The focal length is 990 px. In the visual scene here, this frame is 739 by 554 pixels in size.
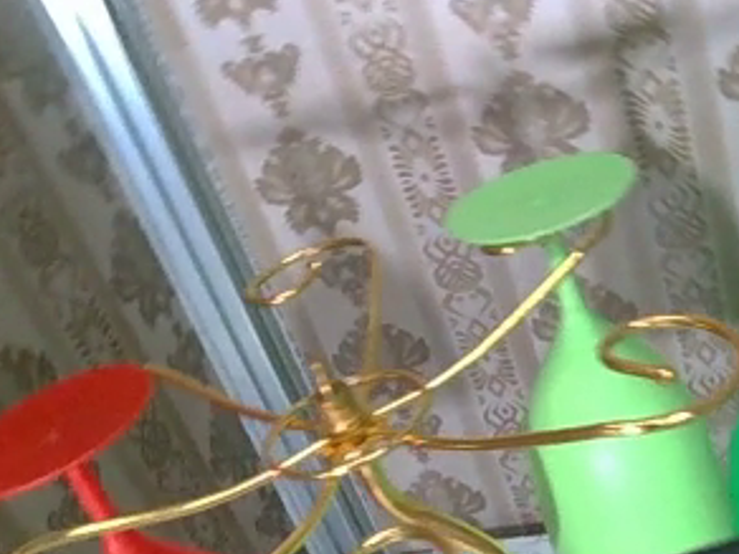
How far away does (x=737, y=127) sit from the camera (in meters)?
0.537

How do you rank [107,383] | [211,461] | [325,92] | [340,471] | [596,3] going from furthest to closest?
[211,461]
[325,92]
[596,3]
[107,383]
[340,471]

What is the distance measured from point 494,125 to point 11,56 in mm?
260

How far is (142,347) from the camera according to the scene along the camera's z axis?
590 millimetres

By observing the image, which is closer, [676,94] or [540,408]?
[540,408]

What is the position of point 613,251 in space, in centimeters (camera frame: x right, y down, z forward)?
(15.0, -1.5, 59.4)

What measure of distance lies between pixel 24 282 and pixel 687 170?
362 millimetres

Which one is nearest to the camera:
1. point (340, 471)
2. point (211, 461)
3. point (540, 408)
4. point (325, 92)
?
point (340, 471)

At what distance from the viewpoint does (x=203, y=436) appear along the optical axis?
62.9cm

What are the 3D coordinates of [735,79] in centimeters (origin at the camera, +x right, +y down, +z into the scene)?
(19.9, -10.8, 52.4)

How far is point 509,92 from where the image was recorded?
1.838ft

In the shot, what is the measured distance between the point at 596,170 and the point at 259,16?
0.269 m

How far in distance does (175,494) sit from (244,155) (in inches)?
8.20

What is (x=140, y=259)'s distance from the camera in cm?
60.4

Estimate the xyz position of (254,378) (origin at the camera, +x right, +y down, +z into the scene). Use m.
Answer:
(-0.075, 0.068, 0.662)

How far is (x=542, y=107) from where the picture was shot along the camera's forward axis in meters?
0.560

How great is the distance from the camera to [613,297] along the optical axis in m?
0.609

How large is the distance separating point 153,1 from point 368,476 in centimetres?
36.0

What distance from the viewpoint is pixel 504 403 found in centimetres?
66.9

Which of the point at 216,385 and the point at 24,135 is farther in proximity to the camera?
the point at 216,385

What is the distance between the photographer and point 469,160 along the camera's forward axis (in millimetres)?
587

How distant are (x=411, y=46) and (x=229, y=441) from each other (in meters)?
0.278

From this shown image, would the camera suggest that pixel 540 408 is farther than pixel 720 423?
No
